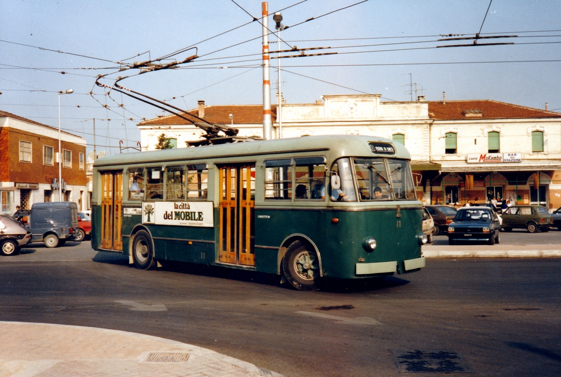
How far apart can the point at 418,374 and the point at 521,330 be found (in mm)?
2584

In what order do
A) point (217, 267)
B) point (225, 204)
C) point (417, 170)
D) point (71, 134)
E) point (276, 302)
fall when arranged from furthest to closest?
point (71, 134)
point (417, 170)
point (217, 267)
point (225, 204)
point (276, 302)

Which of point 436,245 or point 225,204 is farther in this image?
point 436,245

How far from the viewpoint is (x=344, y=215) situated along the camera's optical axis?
10.2 m

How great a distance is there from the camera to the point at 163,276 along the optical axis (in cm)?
1359

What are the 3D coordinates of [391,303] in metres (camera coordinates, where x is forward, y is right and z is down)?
(9.59, 1.91, 1.98)

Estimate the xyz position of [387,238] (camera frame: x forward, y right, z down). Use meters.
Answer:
(10.57, 2.04, 0.95)

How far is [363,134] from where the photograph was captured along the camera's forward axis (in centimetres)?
4544

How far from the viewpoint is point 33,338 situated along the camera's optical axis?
6746 millimetres

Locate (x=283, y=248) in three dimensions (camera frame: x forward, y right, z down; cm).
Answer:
(1133, 6, 122)

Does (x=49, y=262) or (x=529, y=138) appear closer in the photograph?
(x=49, y=262)

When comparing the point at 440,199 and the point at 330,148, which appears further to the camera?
the point at 440,199

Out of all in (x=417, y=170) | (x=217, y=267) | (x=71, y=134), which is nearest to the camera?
(x=217, y=267)

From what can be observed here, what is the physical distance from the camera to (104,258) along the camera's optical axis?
18.3 m

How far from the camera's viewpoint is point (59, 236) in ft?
82.9

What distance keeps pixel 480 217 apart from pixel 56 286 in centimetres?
1618

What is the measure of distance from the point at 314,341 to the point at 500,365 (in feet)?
7.27

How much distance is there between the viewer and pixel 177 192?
13766mm

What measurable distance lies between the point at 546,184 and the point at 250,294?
41051mm

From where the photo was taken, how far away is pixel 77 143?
51969mm

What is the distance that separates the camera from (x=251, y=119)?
48.0 metres

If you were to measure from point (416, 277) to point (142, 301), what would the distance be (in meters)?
6.21

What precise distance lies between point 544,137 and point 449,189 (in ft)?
29.2
